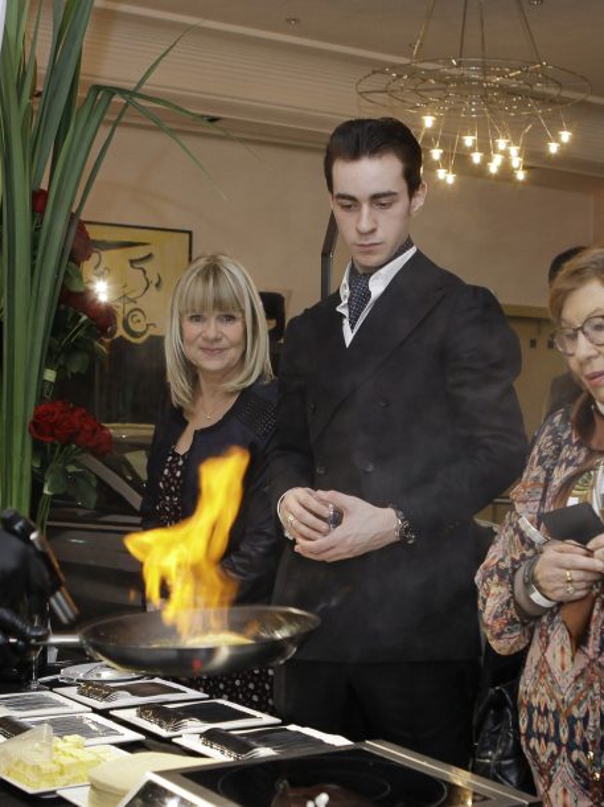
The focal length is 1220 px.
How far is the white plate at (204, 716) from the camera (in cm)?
203.1
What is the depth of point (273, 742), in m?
1.915
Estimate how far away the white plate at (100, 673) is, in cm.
249.0
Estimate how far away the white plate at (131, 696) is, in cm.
225.6
